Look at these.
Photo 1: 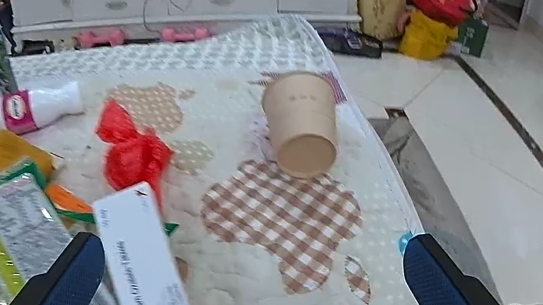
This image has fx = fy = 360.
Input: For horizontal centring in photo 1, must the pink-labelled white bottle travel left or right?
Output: Right.
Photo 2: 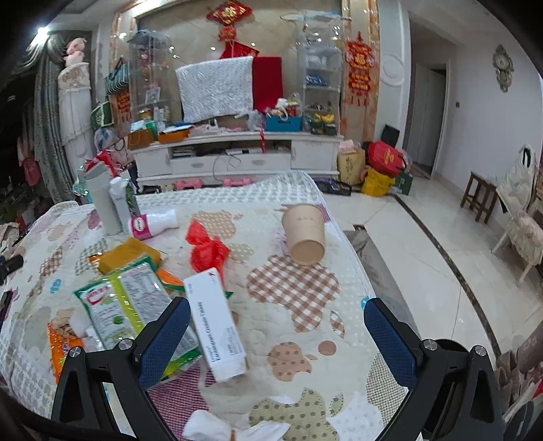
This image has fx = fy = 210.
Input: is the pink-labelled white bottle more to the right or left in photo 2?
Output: Left.
